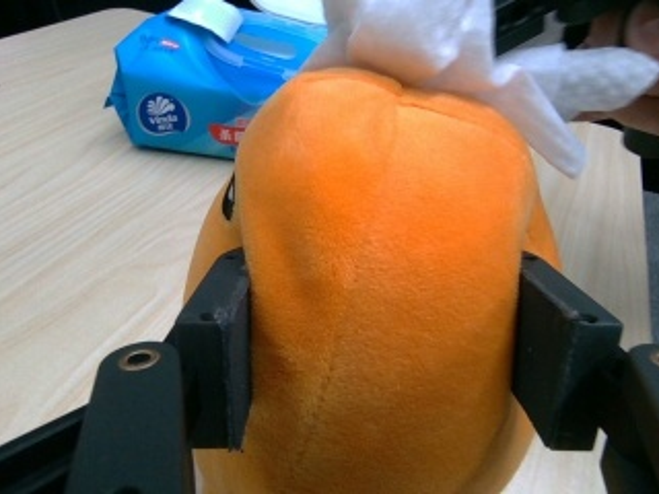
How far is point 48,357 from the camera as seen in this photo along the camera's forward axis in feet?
0.633

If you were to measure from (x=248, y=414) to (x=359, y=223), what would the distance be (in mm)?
40

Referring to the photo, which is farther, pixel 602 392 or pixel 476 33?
pixel 476 33

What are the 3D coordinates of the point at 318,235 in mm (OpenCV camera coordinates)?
(-2, -2, 77)

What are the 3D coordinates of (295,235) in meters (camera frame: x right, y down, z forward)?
(-0.006, -0.002, 0.078)

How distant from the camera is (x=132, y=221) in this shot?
0.260 meters

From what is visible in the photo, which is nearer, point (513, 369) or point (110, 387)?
point (110, 387)

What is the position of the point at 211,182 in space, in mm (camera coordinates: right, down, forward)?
(-77, -42, 293)

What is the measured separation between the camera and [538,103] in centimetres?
10.9

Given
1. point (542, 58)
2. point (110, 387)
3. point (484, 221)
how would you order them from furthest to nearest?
point (542, 58) > point (484, 221) > point (110, 387)

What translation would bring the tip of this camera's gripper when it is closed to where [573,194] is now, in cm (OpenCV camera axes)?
(15.9, -4.4, 19.5)

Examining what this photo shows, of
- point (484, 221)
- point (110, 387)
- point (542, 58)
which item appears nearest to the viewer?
point (110, 387)

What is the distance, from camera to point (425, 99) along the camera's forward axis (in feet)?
0.333

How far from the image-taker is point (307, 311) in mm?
77

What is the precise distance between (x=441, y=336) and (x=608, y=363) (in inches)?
1.02

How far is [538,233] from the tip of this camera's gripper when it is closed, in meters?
0.040

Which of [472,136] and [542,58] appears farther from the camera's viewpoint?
[542,58]

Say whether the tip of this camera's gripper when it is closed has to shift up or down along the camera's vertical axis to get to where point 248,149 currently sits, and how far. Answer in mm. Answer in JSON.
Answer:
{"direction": "up", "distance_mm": 27}

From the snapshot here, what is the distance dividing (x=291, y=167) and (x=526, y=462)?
158 mm

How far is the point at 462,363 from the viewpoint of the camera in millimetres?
77

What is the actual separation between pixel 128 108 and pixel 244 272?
258mm

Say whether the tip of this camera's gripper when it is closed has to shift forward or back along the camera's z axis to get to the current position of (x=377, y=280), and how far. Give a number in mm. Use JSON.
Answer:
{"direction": "back", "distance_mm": 38}

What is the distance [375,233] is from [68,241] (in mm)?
226

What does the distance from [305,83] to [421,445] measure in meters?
0.069

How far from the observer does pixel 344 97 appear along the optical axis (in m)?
0.081

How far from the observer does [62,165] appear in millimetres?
297

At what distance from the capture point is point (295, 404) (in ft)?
0.251
